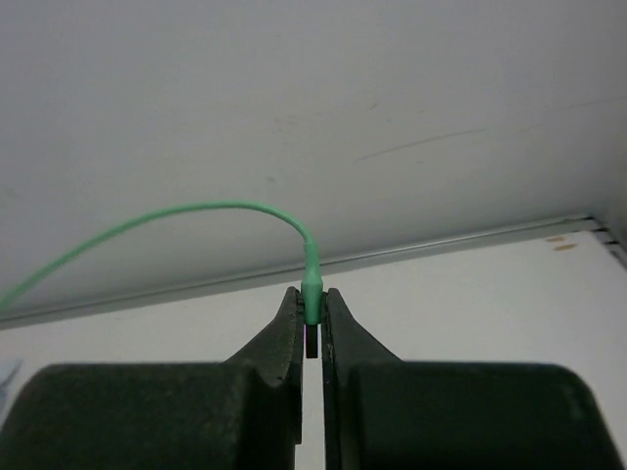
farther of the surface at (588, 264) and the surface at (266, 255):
the surface at (266, 255)
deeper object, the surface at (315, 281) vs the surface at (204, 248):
the surface at (204, 248)
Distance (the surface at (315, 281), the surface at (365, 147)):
17.0 inches
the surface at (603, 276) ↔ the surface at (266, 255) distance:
18.6 inches
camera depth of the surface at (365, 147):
21.2 inches
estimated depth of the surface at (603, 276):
18.6 inches
